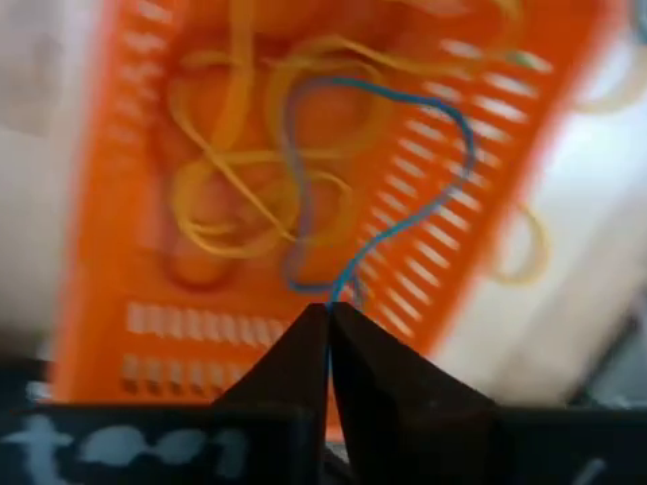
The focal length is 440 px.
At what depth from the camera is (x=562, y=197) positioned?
21.5 cm

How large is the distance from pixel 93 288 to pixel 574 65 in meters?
0.136

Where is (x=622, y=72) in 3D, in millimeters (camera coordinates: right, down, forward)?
(126, -72, 194)

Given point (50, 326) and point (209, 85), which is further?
point (50, 326)

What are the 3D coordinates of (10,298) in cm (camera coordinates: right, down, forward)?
(-11.2, 2.0, 14.7)

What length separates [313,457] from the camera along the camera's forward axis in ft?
0.120

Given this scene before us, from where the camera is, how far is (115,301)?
0.145 m

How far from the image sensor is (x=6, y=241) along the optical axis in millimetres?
139

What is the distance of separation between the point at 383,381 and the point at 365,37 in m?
0.118

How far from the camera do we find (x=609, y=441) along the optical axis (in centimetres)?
3.8

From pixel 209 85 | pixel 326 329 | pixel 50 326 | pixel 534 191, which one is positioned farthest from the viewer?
pixel 534 191

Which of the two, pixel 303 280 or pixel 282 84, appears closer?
pixel 282 84

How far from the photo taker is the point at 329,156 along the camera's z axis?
6.34 inches

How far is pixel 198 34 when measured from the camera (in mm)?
129

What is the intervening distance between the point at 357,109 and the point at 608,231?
16.4 centimetres

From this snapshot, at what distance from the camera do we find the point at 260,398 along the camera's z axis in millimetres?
60

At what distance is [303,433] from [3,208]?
145mm

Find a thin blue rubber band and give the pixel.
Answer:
(399, 202)
